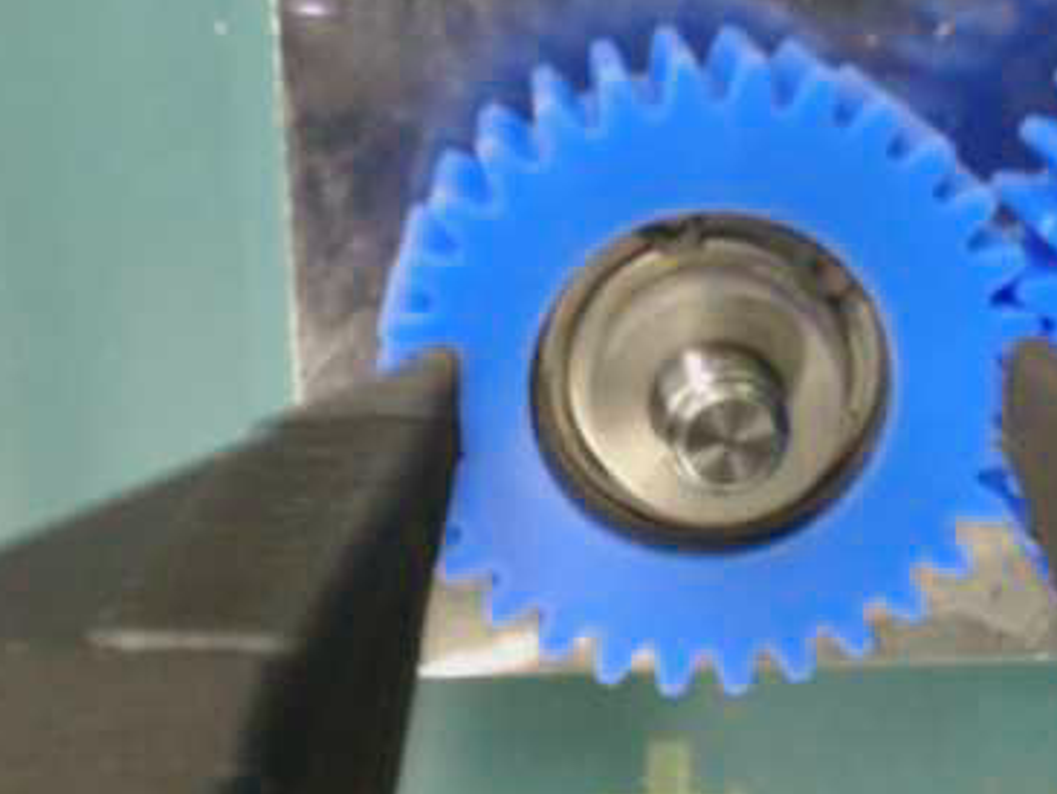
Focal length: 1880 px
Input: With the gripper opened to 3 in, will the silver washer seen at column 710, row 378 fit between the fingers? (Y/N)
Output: Y
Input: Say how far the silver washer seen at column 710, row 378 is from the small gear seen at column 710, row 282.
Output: roughly 0.5 in
